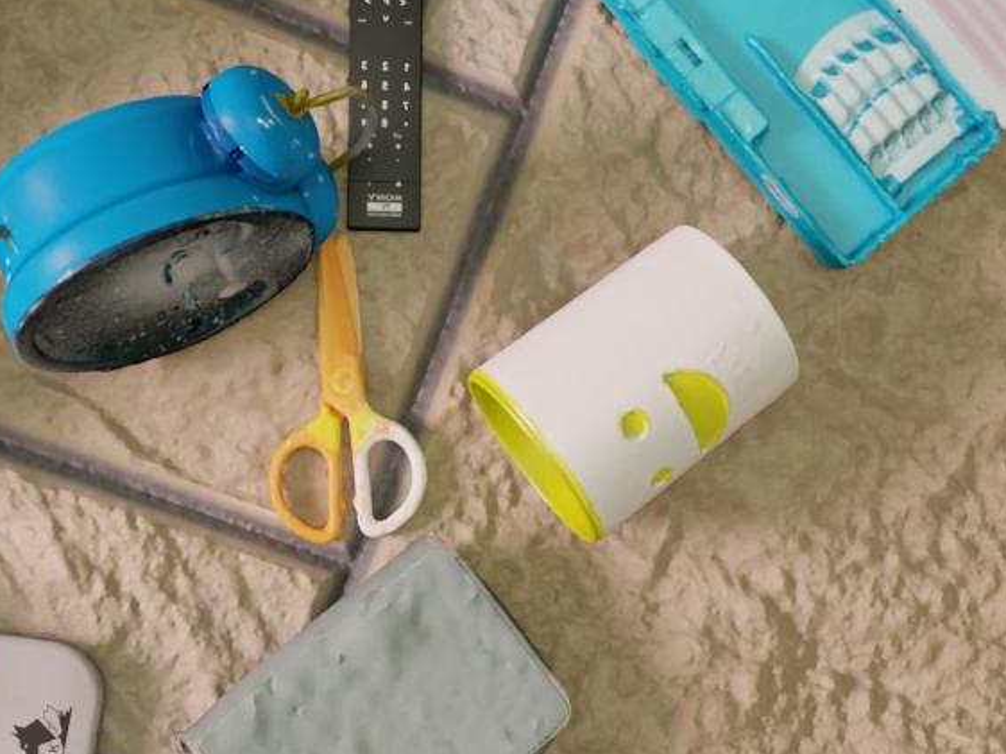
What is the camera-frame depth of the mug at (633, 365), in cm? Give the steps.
Edges: (518, 471), (758, 286)
Real size across the view ≈ 12.0 cm
Size in the image = √((758 - 518)² + (471 - 286)²) = 303 px
Focal length ≈ 1640 px
Distance = focal length · real size / size in the image = 1640 · 12.0 / 303 = 65.0 cm
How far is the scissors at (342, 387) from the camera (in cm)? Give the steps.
Edges: (318, 251), (411, 519)
Real size across the view ≈ 11.5 cm
Size in the image = √((411 - 318)² + (519 - 251)²) = 284 px
Distance = focal length · real size / size in the image = 1640 · 11.5 / 284 = 66.4 cm
